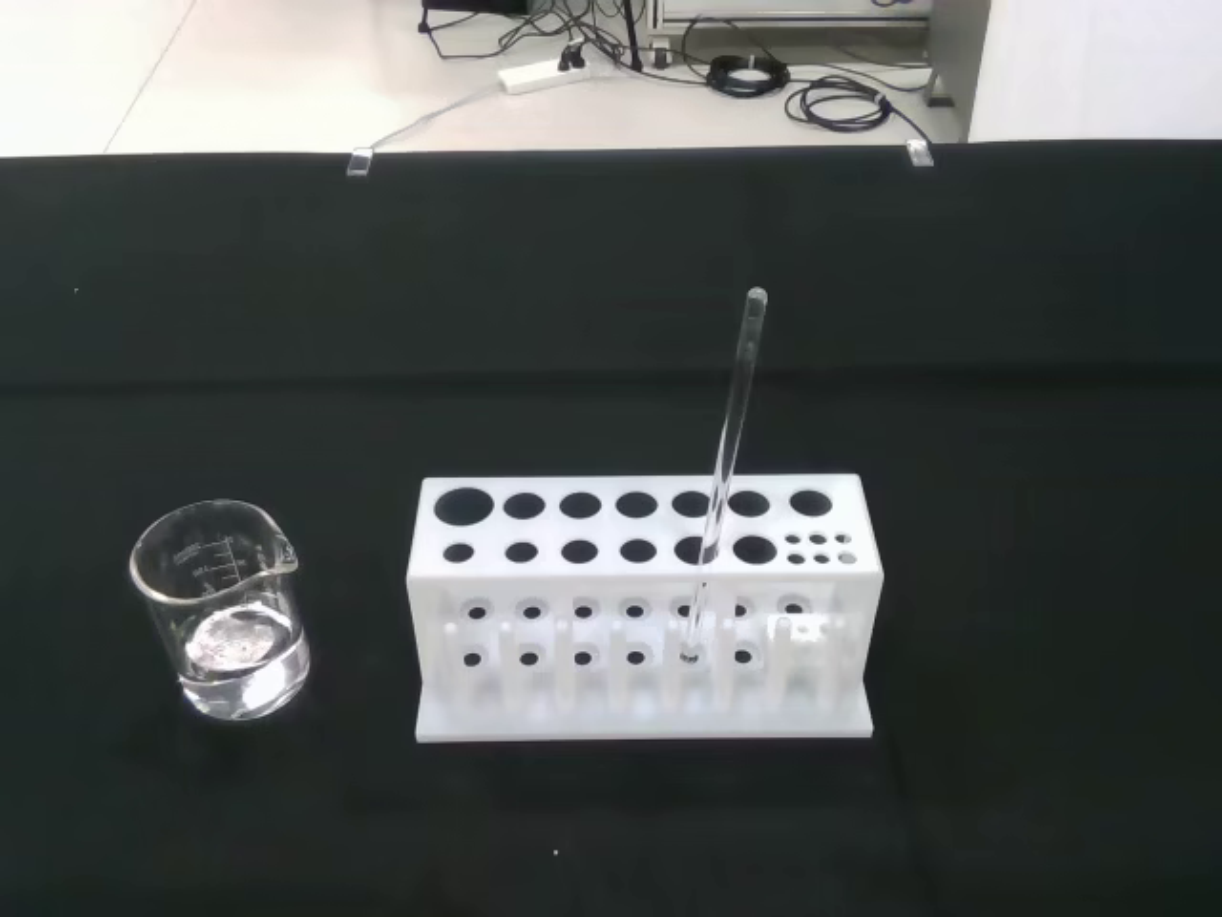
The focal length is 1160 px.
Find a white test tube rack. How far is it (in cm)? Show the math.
Location: (548, 583)
Edges: (411, 610), (877, 605)
Size in pixels = √((877 − 411)² + (610 − 605)²) = 466 px
Real size ≈ 22.8 cm
Depth = focal length × real size ÷ size in pixels = 1160 × 22.8 ÷ 466 = 56.8 cm
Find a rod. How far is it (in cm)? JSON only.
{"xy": [757, 300], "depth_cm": 45.1}
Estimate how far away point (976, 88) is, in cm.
178.1
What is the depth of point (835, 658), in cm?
57.1
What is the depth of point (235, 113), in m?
2.779
